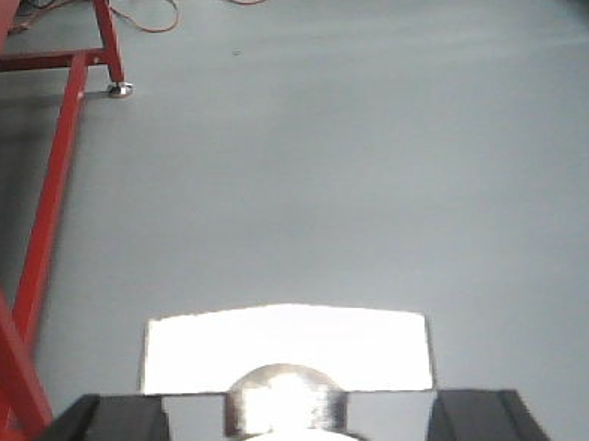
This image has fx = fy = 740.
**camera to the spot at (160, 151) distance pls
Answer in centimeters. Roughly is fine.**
194 cm

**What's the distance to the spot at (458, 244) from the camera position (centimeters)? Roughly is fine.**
168 cm

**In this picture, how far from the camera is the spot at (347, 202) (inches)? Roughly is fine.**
70 in

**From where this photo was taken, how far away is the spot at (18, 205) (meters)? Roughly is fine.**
1.79 m

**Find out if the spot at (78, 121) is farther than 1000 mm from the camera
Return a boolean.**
true

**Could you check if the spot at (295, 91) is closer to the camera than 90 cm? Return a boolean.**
false

